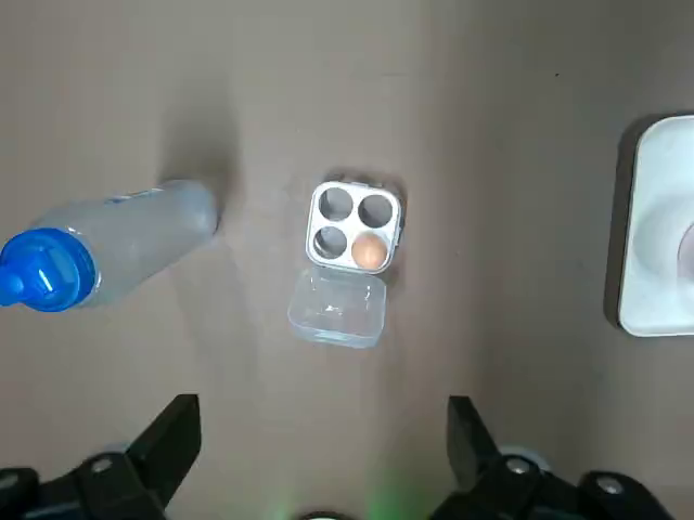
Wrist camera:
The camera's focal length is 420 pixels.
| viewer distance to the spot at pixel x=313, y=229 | 50.2 cm. |
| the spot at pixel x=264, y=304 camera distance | 56.6 cm. |
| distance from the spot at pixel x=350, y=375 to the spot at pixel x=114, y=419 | 37.0 cm. |
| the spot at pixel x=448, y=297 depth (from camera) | 54.6 cm. |
